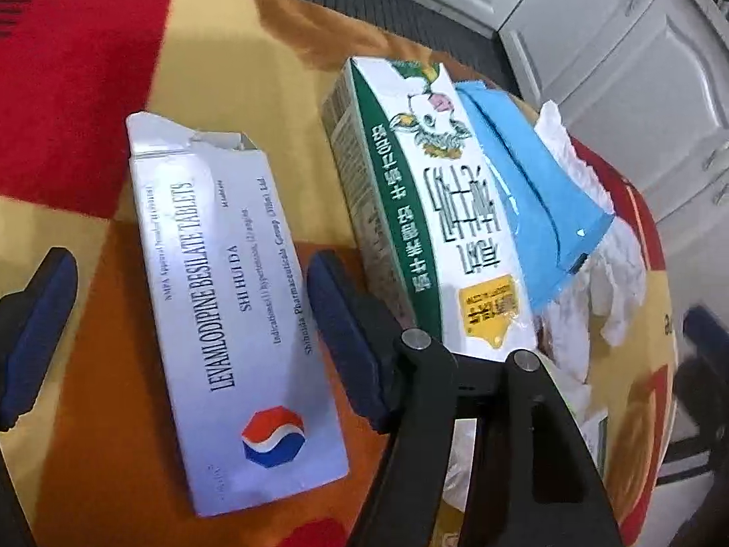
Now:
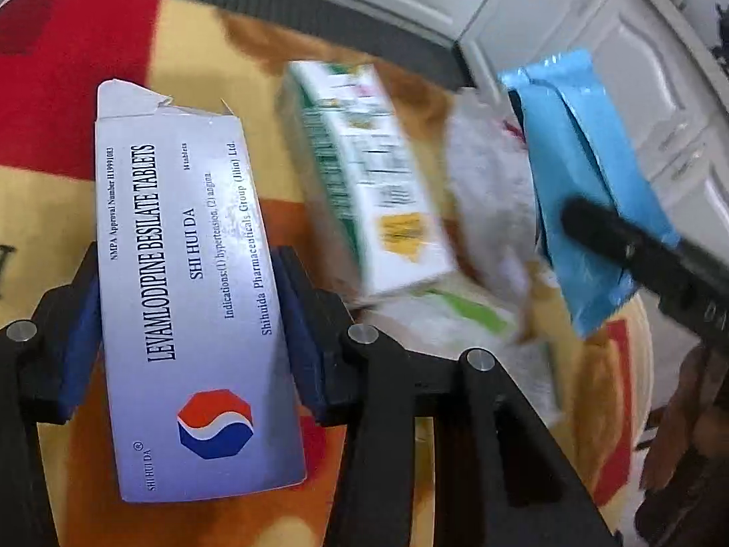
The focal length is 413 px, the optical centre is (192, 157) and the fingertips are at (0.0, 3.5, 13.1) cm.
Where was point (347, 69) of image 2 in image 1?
[417, 69]
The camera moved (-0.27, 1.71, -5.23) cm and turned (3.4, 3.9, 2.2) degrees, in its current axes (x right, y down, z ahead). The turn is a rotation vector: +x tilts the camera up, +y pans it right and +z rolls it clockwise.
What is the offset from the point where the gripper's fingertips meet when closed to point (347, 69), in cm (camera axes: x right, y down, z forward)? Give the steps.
Same point in image 1: (417, 69)
Lens distortion: too large to triangulate
Depth ≈ 20.0 cm
Right of the camera ≈ 8.0 cm
Down from the camera ≈ -4.6 cm
Offset = (right, down, depth) − fingertips = (8.0, -4.6, 20.0) − (0.0, 3.5, 13.1) = (8.0, -8.1, 6.9) cm
Is that point where the fingertips would close? no
